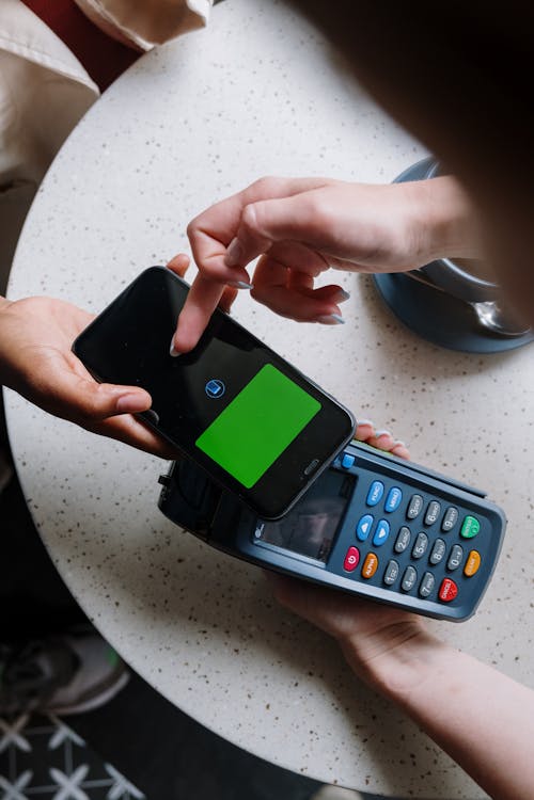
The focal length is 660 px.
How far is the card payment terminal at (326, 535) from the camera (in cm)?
48.0
